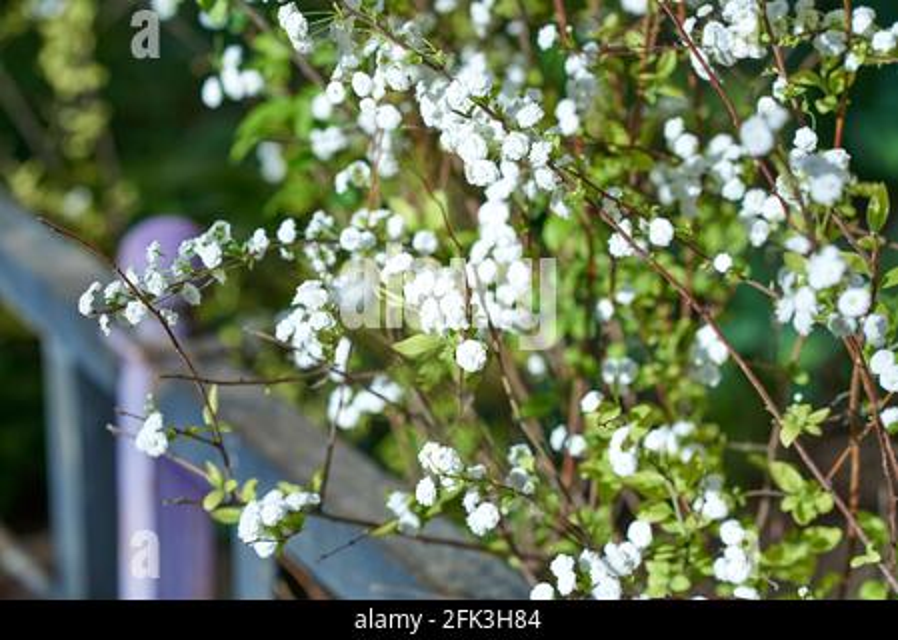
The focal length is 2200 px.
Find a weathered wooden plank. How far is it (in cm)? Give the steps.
Location: (349, 495)
Edges: (173, 383), (525, 595)
Size in pixels = √((525 − 173)² + (595 − 383)²) = 411 px
Physical size ≈ 19.7 cm
Distance from the camera = focal length × physical size ÷ size in pixels = 2200 × 19.7 ÷ 411 = 105.5 cm
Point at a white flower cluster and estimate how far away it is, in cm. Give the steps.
Location: (599, 569)
Edges: (531, 599), (651, 541)
Size in pixels = √((651 − 531)² + (599 − 541)²) = 133 px
Physical size ≈ 5.3 cm
Distance from the camera = focal length × physical size ÷ size in pixels = 2200 × 5.3 ÷ 133 = 87.7 cm
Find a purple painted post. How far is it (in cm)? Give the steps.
Location: (161, 473)
Edges: (145, 221), (165, 597)
Size in pixels = √((165 − 145)² + (597 − 221)²) = 377 px
Physical size ≈ 21.9 cm
Distance from the camera = focal length × physical size ÷ size in pixels = 2200 × 21.9 ÷ 377 = 127.8 cm
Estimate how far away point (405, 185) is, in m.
1.124
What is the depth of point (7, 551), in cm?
172.7
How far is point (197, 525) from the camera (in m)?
1.269
